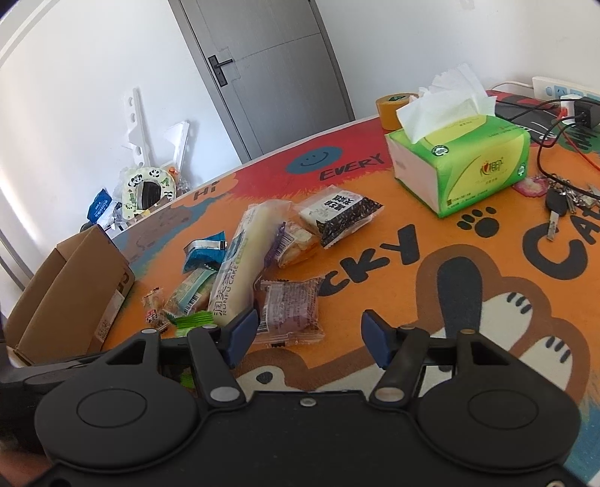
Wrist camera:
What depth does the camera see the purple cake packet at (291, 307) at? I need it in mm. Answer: 191 mm
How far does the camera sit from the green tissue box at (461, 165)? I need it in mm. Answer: 204 mm
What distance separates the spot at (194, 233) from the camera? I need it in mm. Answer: 386 mm
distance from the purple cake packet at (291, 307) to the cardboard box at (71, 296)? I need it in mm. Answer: 255 mm
